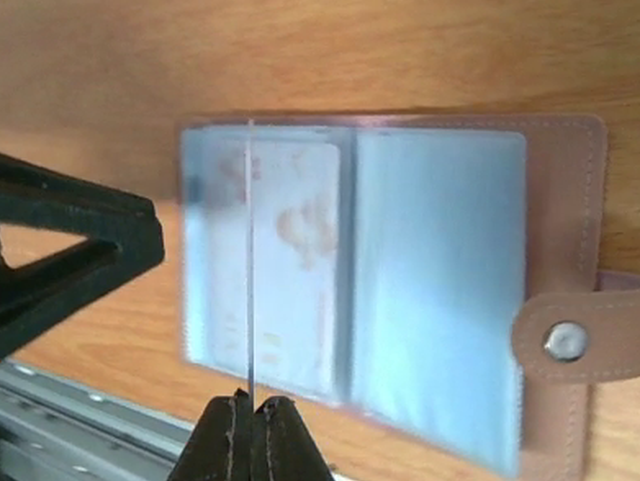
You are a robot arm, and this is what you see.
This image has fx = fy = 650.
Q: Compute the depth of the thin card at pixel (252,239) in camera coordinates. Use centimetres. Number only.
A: 23.3
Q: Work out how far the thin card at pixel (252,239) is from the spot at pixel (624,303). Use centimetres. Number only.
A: 12.1
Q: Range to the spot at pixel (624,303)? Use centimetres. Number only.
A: 15.8
